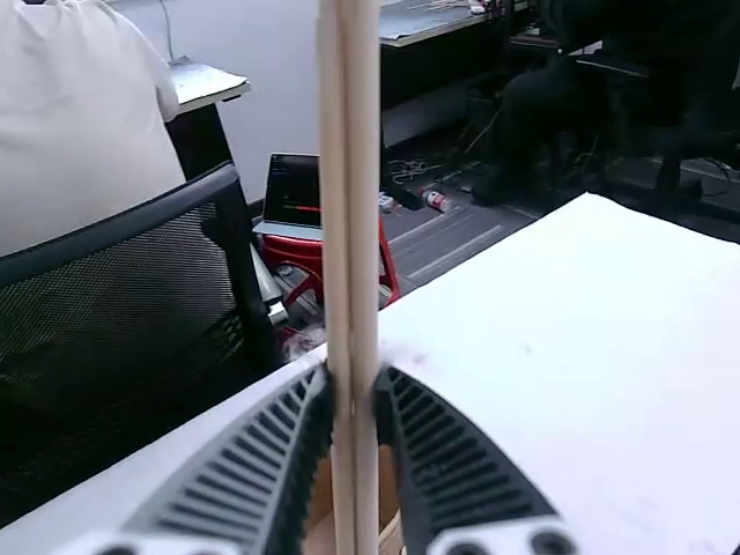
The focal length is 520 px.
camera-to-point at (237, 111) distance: 2.11 meters
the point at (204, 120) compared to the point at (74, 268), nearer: the point at (74, 268)
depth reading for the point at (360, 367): 0.12 meters
